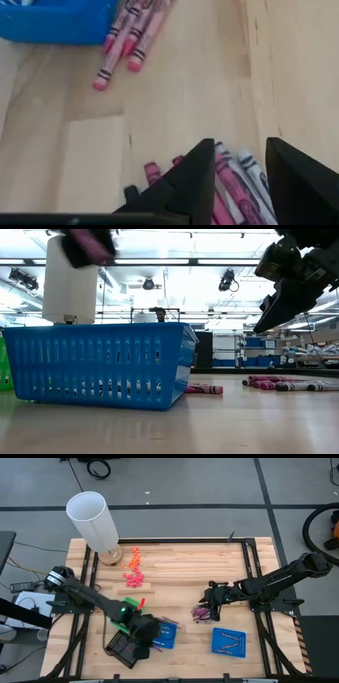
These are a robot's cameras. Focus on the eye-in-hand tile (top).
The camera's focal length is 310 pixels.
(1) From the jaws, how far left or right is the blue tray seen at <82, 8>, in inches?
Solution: left by 3.8in
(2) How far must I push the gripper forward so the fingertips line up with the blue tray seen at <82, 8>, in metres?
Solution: 0.109m
